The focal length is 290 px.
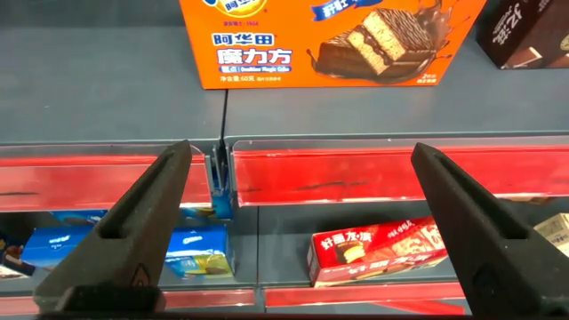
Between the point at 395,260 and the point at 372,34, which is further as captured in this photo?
the point at 395,260

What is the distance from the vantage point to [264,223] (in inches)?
22.91

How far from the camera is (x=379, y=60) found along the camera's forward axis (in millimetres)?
199

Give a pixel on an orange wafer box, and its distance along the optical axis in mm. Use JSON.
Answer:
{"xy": [329, 40], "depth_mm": 187}

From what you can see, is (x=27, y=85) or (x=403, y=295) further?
(x=403, y=295)

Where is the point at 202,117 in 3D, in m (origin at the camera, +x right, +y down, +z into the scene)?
(-0.056, -0.029, 0.200)

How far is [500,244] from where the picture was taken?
0.073 m

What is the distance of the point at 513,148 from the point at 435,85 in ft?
0.224

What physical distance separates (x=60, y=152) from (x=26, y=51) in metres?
0.119

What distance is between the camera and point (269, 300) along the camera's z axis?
1.745 ft

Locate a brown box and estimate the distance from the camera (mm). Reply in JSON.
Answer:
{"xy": [529, 32], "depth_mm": 207}

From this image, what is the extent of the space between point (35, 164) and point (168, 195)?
14.6 centimetres

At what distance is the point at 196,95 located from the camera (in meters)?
0.212

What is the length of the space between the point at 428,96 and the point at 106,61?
251 mm

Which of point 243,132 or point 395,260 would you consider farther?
point 395,260

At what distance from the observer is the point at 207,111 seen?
0.666ft

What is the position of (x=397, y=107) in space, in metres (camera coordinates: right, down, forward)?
(0.082, -0.038, 0.207)

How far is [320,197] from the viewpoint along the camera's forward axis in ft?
0.678

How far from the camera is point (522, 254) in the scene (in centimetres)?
7.0
